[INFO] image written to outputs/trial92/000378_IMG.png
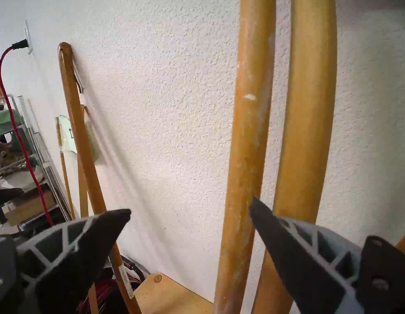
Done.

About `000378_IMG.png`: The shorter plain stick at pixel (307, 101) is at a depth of 118 millimetres.
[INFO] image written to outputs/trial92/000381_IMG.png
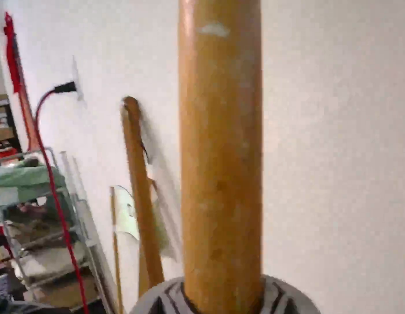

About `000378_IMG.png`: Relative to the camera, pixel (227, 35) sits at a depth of 225 millimetres.
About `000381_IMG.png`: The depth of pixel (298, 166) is 280 millimetres.
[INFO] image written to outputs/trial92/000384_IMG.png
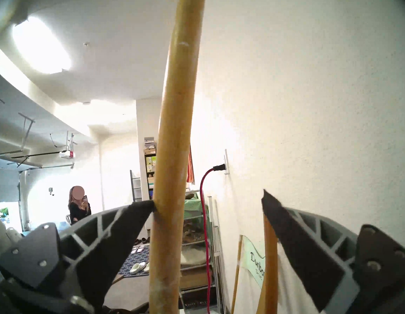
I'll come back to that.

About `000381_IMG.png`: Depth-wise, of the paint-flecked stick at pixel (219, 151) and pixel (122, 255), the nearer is the paint-flecked stick at pixel (219, 151).
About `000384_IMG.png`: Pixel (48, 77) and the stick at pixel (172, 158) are 4065 millimetres apart.
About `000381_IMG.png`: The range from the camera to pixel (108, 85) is 624 millimetres.
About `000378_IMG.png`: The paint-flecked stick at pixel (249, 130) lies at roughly 125 millimetres from the camera.
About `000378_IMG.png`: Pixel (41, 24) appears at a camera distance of 464 millimetres.
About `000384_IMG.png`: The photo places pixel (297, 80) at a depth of 319 millimetres.
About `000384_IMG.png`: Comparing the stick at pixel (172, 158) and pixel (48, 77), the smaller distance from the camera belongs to the stick at pixel (172, 158).
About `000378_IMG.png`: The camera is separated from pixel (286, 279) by 77 millimetres.
